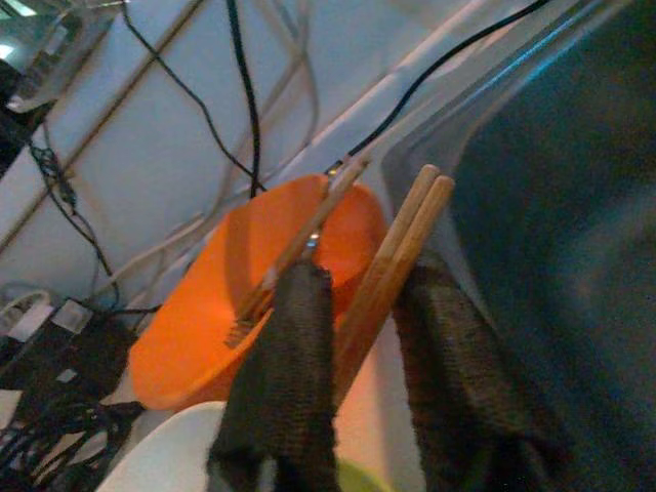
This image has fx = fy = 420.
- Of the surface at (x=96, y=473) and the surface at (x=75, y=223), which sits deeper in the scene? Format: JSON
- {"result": "surface at (x=75, y=223)"}
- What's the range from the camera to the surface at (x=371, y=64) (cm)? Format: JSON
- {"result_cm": 38.5}
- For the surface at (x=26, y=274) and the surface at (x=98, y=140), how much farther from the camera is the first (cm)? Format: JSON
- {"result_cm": 10.9}
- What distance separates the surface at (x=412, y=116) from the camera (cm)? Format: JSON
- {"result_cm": 37.9}
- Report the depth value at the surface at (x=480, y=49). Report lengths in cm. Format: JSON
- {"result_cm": 36.5}
